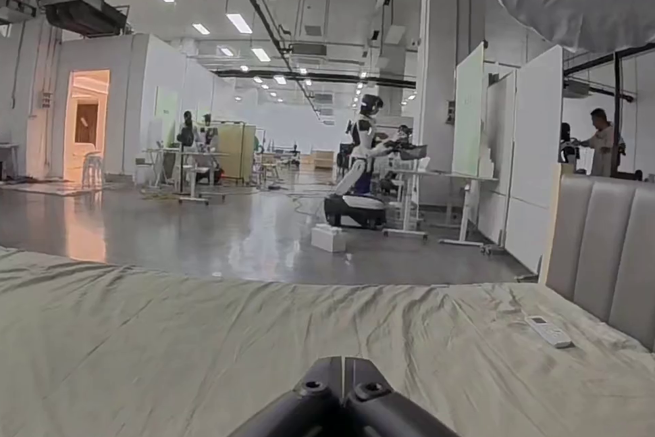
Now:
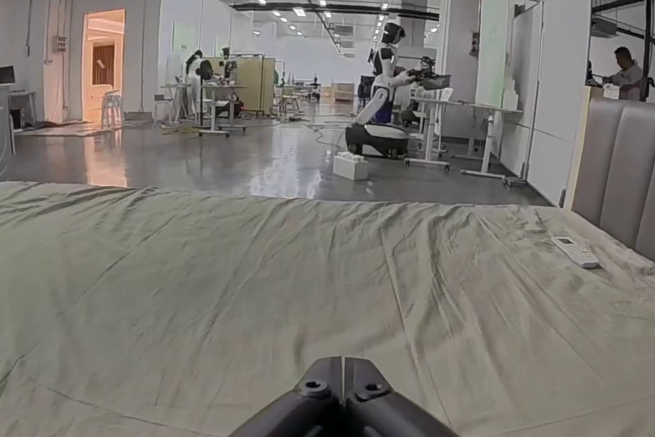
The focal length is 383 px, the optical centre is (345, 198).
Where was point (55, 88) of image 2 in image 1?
[37, 143]
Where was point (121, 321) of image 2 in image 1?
[104, 409]
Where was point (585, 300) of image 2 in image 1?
[557, 382]
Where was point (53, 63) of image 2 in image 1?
[37, 118]
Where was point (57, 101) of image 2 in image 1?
[39, 157]
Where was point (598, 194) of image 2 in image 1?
[571, 269]
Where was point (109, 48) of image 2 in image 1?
[92, 107]
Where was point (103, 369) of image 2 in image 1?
out of view
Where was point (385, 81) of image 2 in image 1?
[363, 152]
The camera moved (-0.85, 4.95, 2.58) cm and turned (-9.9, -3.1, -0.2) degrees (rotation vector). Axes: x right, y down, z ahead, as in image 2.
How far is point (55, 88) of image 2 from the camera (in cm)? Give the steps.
Match in image 1: (37, 143)
Lens distortion: too large to triangulate
Depth ~ 583.5 cm
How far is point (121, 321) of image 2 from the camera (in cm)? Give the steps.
Match in image 1: (104, 409)
Lens distortion: too large to triangulate
Depth ~ 44.1 cm
